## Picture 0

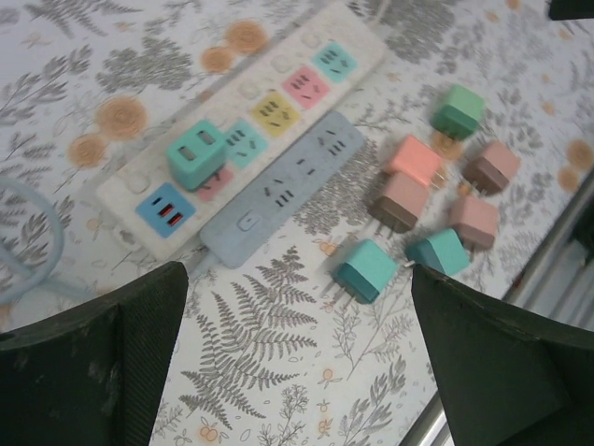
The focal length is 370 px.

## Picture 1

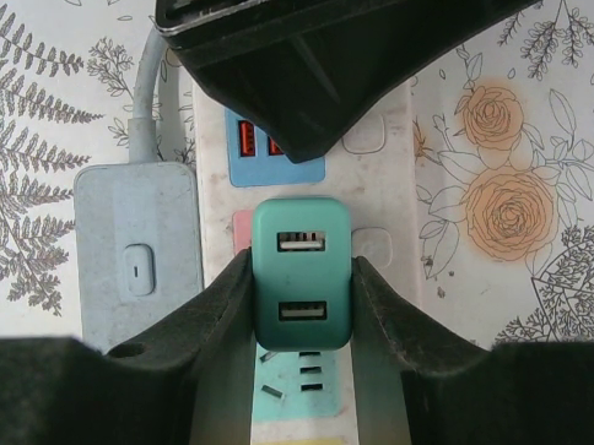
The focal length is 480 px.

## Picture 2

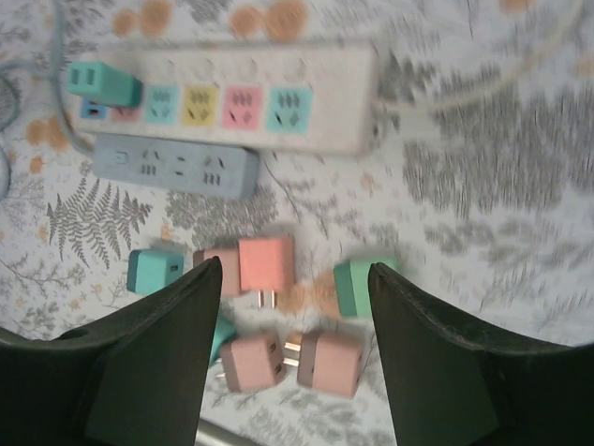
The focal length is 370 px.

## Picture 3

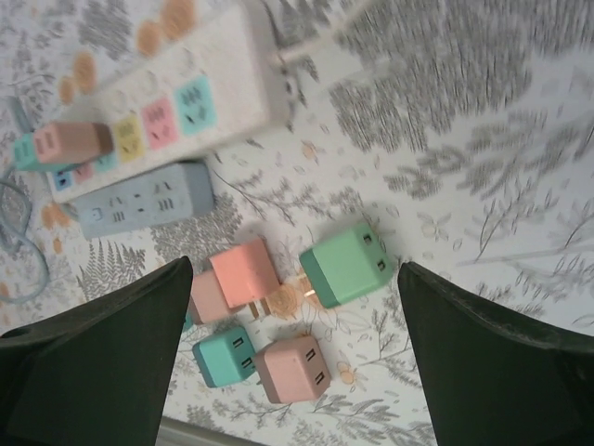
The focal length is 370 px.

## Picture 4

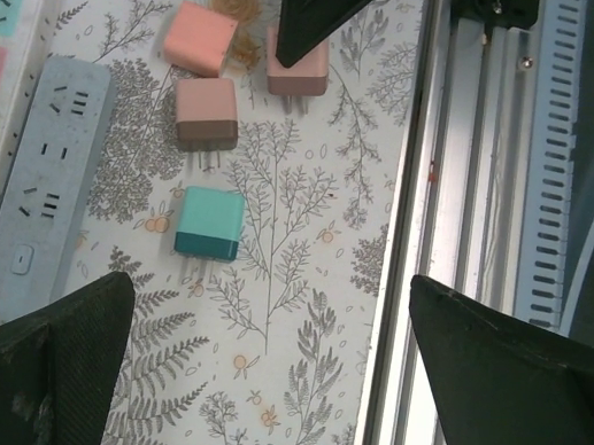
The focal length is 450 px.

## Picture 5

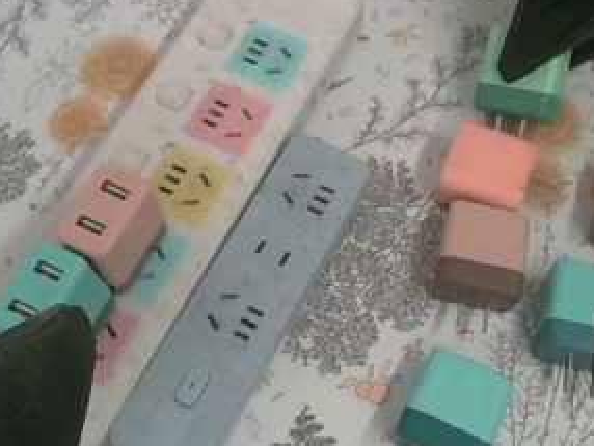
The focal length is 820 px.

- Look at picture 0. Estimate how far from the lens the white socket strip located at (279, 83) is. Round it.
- About 33 cm.
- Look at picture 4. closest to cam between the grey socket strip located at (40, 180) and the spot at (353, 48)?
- The grey socket strip located at (40, 180).
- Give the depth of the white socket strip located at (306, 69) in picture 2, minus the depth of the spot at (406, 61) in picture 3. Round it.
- 7 cm.
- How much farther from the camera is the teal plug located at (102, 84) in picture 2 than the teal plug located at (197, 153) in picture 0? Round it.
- 4 cm.
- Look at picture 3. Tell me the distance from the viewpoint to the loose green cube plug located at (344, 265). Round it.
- About 22 cm.
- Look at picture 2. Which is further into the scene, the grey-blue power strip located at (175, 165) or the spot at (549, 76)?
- The grey-blue power strip located at (175, 165).
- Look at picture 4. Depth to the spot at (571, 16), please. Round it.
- About 40 cm.
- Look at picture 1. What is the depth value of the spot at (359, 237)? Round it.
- About 17 cm.
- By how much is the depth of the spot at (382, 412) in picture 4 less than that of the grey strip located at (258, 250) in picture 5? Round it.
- 6 cm.
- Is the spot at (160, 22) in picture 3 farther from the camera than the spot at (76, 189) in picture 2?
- No.
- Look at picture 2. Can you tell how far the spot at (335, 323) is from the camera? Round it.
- About 30 cm.
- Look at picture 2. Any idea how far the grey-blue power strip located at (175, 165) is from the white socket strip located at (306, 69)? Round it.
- About 14 cm.
